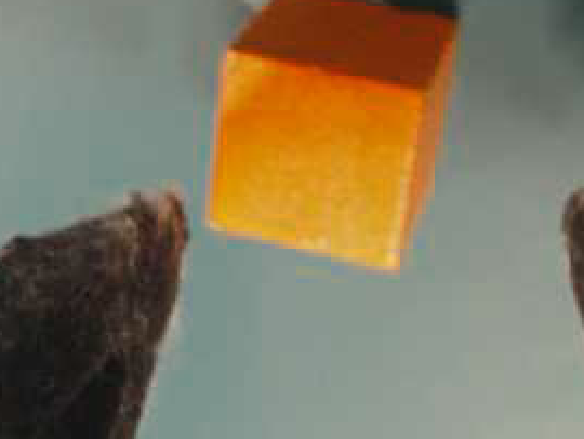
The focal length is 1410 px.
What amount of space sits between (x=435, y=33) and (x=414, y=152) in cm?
2.0

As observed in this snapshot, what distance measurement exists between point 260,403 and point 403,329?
28 millimetres

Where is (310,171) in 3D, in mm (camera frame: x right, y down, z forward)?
(2, -6, 170)

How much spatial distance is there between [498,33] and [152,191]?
5.8 centimetres

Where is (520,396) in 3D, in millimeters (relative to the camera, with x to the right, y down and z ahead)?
(34, 27, 210)

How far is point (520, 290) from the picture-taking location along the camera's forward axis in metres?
0.202

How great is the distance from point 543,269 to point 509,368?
18 mm

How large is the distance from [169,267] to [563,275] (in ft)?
0.229

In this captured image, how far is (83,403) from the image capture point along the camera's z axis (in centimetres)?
13.4

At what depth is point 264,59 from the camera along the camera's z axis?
16.5 cm

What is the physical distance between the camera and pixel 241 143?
0.559ft

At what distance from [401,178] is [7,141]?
7.1cm

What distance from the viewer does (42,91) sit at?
0.207 metres

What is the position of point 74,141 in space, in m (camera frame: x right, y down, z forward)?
(-0.032, -0.011, 0.209)

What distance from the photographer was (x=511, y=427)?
21.3cm

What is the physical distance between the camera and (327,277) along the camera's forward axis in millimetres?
209

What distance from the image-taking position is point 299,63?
16.5 cm

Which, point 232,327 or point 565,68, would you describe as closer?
point 565,68

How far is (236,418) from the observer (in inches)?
8.86
